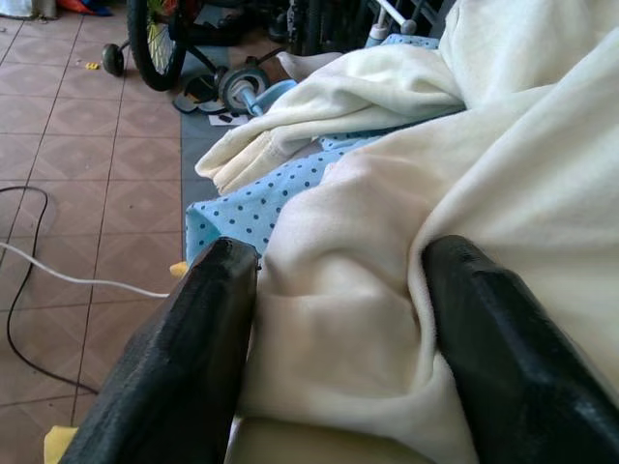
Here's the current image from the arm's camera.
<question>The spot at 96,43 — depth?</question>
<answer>That's 139.0 centimeters.</answer>
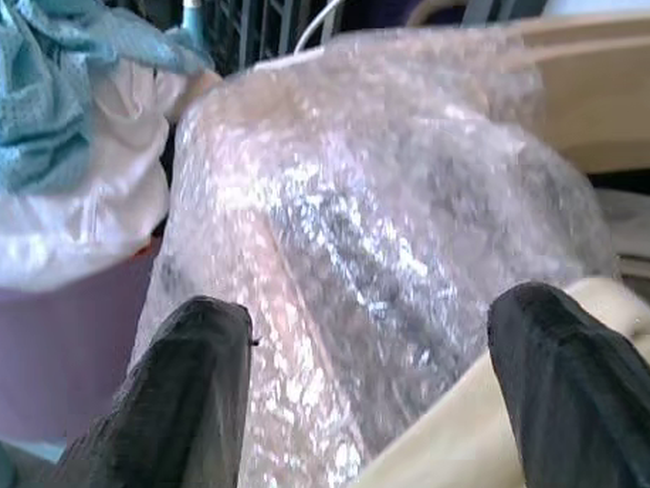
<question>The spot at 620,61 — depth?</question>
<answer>That's 33.5 centimeters.</answer>
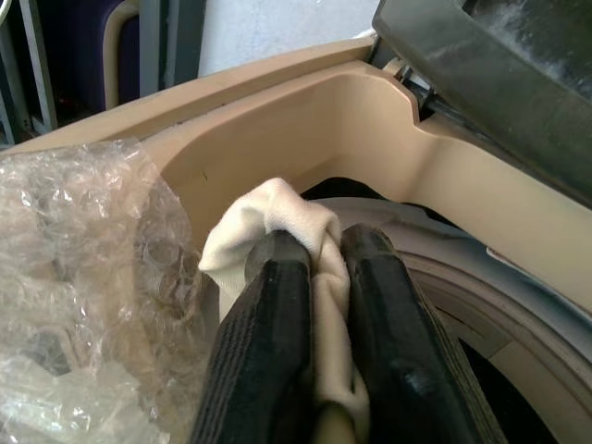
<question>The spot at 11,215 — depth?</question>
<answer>That's 11.3 centimeters.</answer>
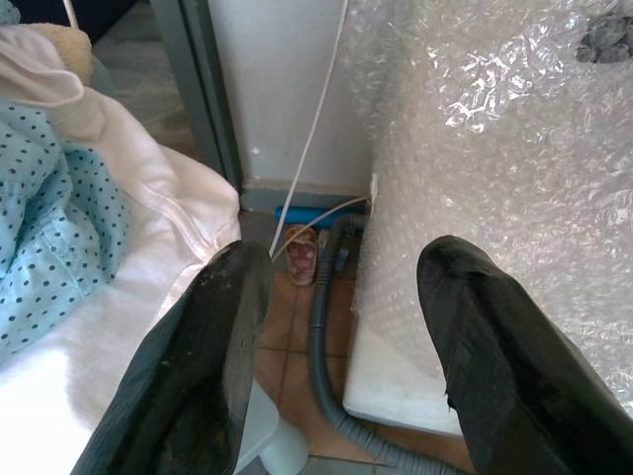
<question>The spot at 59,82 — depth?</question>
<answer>That's 23.5 centimeters.</answer>
